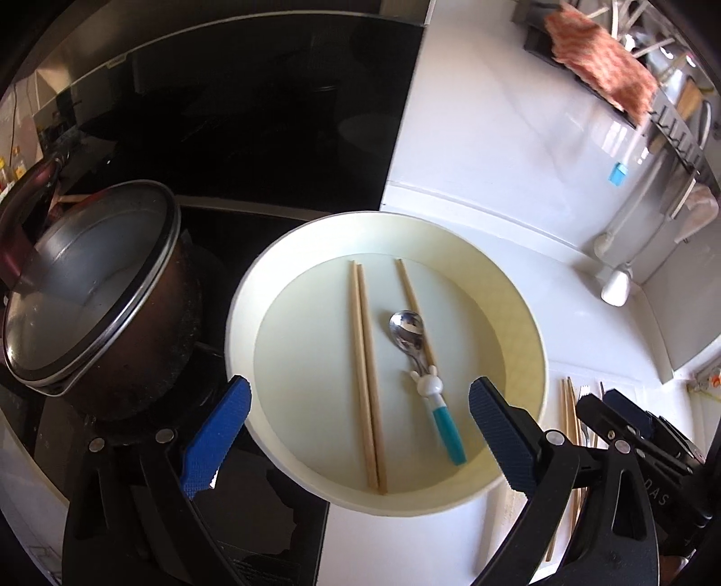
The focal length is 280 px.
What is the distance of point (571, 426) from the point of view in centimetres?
24.5

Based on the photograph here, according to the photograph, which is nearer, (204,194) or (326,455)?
(326,455)

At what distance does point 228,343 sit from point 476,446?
0.759 ft

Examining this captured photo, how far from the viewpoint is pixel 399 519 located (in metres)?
0.19

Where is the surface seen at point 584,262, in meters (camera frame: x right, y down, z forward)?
(0.480, -0.083, 0.446)

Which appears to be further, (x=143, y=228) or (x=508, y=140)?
(x=508, y=140)

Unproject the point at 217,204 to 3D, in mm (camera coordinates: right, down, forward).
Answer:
(-232, -156, 387)

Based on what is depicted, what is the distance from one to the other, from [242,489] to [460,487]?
0.607 feet

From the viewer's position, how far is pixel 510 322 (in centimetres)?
27.5

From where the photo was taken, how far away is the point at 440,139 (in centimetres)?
34.8

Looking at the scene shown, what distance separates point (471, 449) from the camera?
21.5cm

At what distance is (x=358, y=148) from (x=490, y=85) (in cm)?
21.5

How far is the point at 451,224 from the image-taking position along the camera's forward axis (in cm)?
44.4

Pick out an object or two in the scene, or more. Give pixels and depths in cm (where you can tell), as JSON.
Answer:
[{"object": "black hob", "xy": [271, 135], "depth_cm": 29.7}, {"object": "dark lidded pot", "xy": [90, 280]}, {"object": "single chopstick", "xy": [408, 289], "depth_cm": 30.7}, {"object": "cream bowl", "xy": [235, 325], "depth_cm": 19.8}, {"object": "metal spoon", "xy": [406, 325], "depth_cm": 26.6}]

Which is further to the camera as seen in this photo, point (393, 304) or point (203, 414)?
point (393, 304)

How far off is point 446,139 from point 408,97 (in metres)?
0.13

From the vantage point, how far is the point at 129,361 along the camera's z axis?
11.9 cm

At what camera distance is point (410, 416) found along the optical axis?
22.8 centimetres
